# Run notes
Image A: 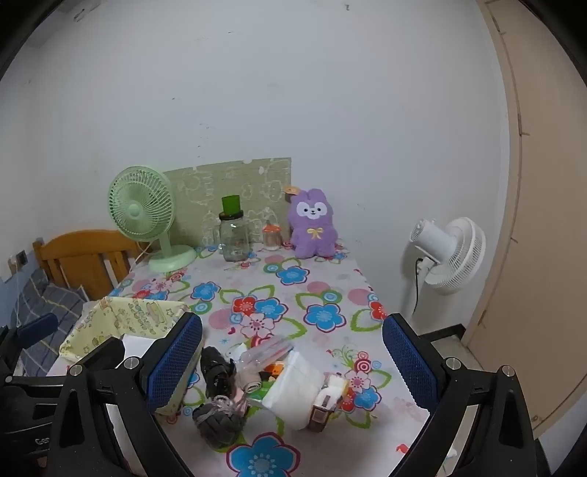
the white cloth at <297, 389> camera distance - 0.226 m
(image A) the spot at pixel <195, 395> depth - 0.259 m
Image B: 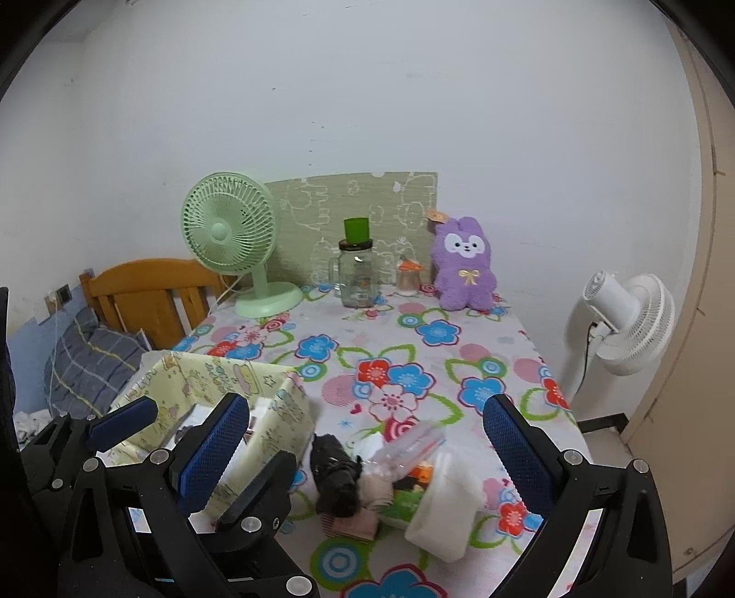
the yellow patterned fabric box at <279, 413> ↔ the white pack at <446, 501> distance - 0.163 m
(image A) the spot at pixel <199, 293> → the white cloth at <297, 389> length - 0.370 m
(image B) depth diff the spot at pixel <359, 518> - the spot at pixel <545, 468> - 0.153 m
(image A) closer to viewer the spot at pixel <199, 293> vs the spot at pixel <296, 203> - the spot at pixel <199, 293>
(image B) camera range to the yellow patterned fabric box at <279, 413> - 0.238 m
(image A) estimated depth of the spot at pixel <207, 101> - 0.577 m
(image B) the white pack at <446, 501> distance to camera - 0.182 m
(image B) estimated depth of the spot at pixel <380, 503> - 0.207 m
